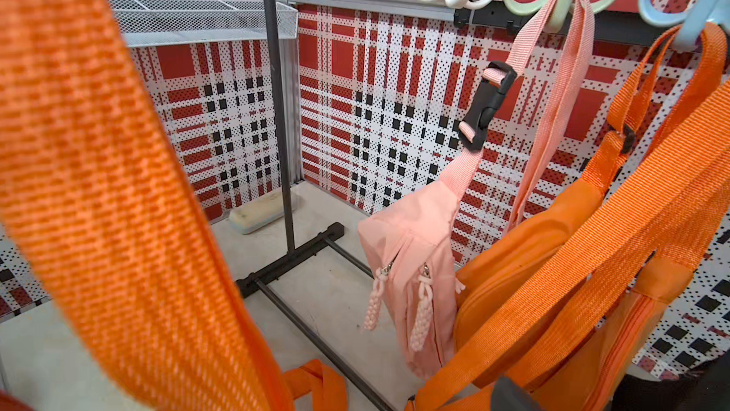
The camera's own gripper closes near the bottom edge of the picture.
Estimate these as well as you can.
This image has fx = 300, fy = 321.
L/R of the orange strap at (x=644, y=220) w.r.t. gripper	right
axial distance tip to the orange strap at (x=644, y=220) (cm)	11.8
